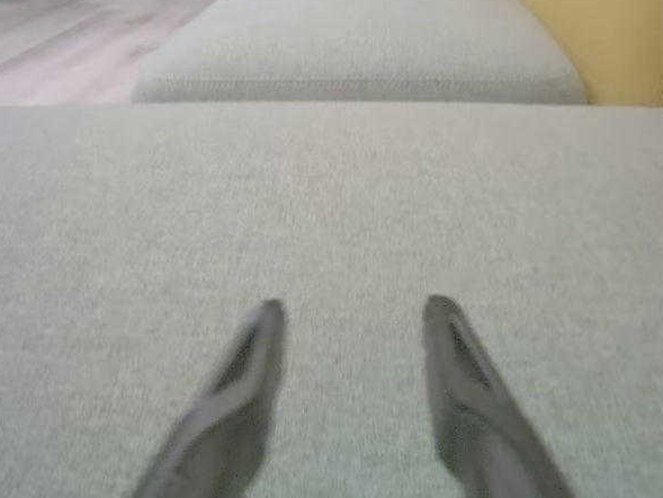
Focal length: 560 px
Please compute the straight-line distance between the spot at 23,67 and the spot at 652,397. Measure in inches. Roughly is fine. 86 inches or so.
Range to the spot at 441,15, in inches? Roughly is fine. Close to 30 inches.
Report the depth value at the spot at 652,397. Measure in inches. Roughly is fine. Roughly 7 inches.
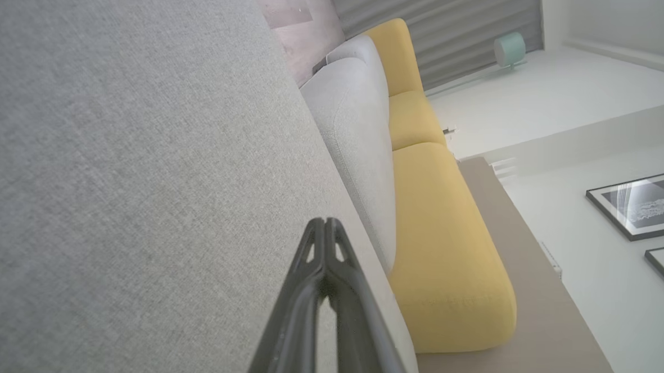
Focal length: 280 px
Please compute the straight-line distance between the spot at 185,176 and the spot at 595,247. Measure in inches. Roughly is fine. 74 inches or so.
Range to the spot at 397,104, in inches? Roughly is fine. Close to 97 inches.
Report the depth value at the spot at 595,247. Measure in inches. Roughly is fine. Roughly 53 inches.
